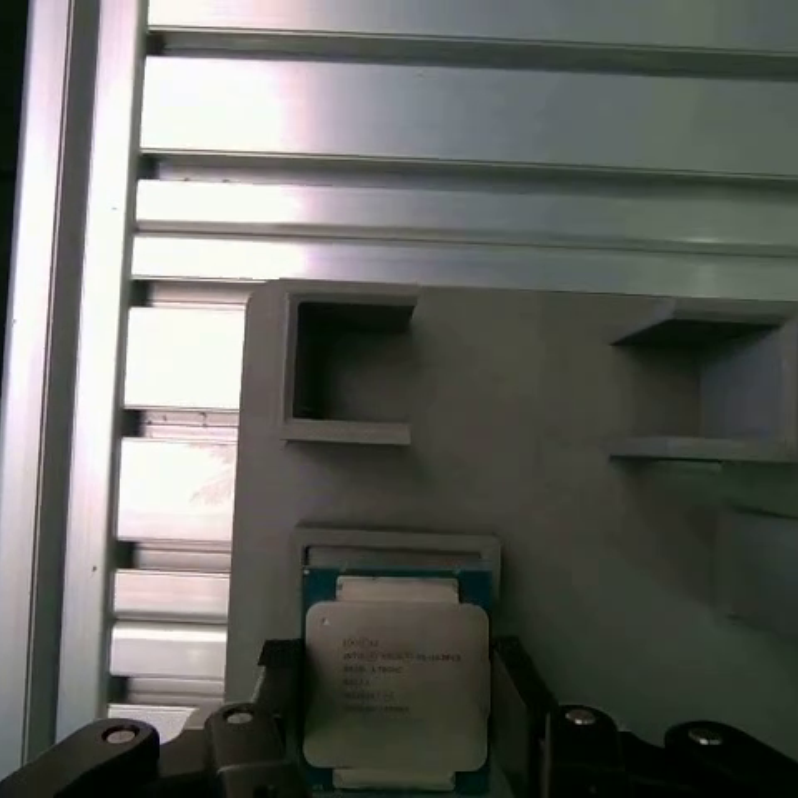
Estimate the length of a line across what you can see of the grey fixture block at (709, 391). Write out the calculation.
Real size ≈ 3.7 cm
Edges: (707, 460), (712, 307)
Size in the image = √((712 − 707)² + (460 − 307)²) = 153 px
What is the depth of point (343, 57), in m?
0.209
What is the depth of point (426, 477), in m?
0.193
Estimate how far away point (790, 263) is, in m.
0.203
